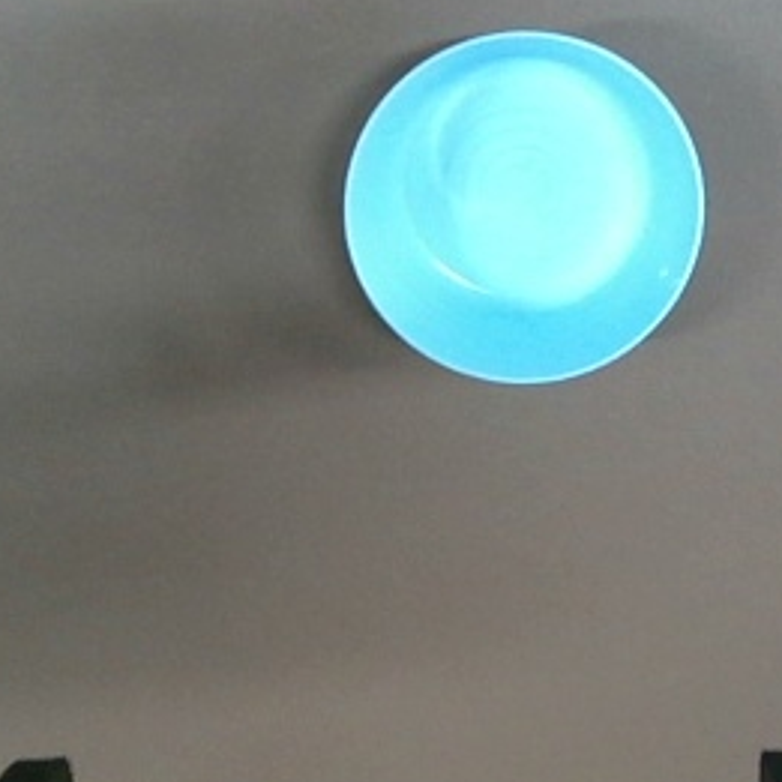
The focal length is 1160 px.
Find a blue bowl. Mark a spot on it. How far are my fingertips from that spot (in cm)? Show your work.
Where the fingertips would meet: pixel (419, 774), depth ≈ 16.4 cm
Blue bowl: pixel (525, 208), depth ≈ 42.8 cm
Forward = object depth - fingertip depth = 42.8 - 16.4 = 26.4 cm
Right of the fingertips ≈ 2.2 cm
Down from the fingertips ≈ -11.3 cm
Total distance = √(forward² + right² + down²) = √(26.4² + 2.2² + (-11.3)²) = 28.8 cm
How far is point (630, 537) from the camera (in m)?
0.48
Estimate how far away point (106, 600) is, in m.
0.50
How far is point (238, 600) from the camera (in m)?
0.50
